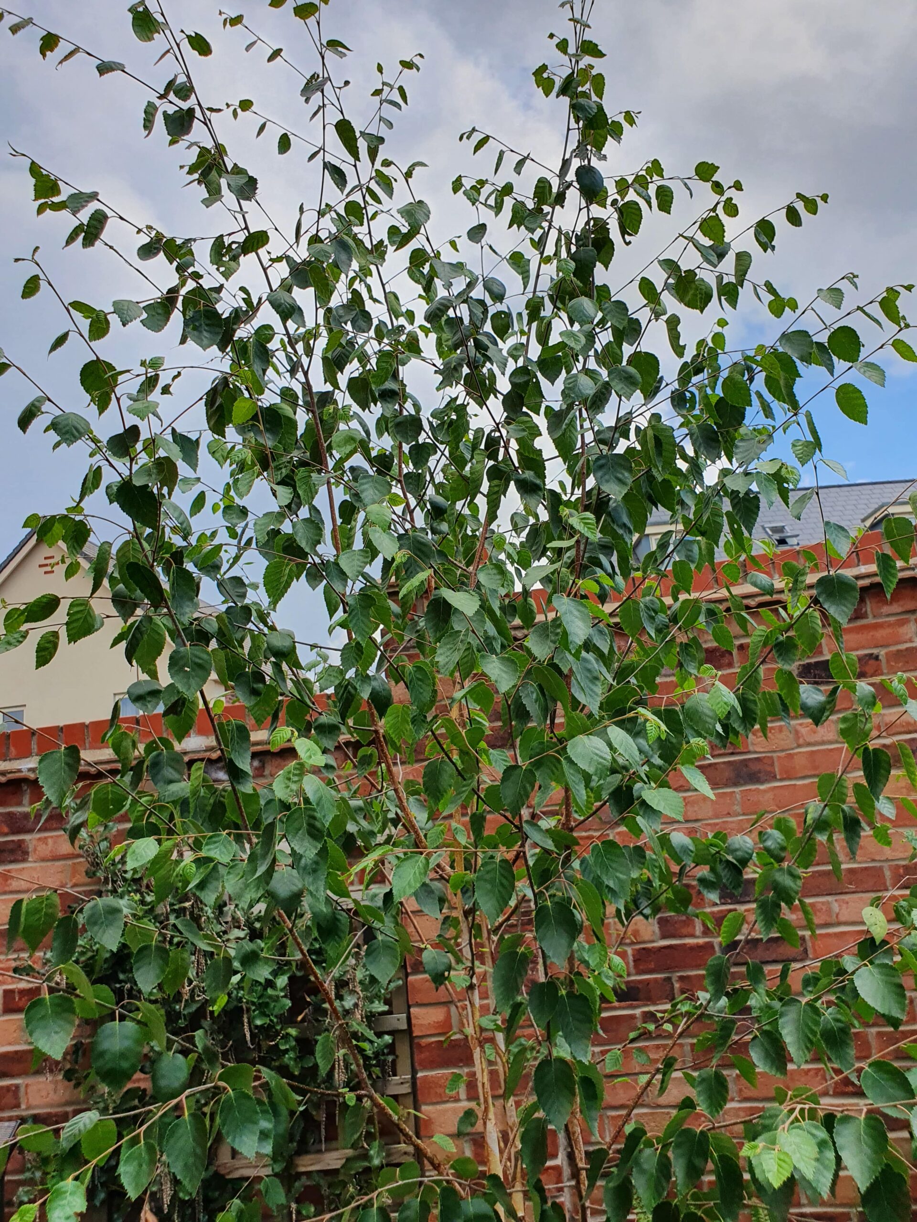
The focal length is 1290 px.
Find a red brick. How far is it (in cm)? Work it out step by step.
Position in the image: (670, 957)
Endpoints: (631, 961), (715, 951)
Apparent span = sqrt((715 - 631)**2 + (961 - 951)**2) = 85 px
Actual span ~ 20.5 cm
Distance from the camera = focal length * actual span / apparent span = 1290 * 20.5 / 85 = 311.1 cm
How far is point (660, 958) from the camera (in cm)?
310.7
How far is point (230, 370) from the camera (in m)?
2.402
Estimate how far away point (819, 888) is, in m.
3.078
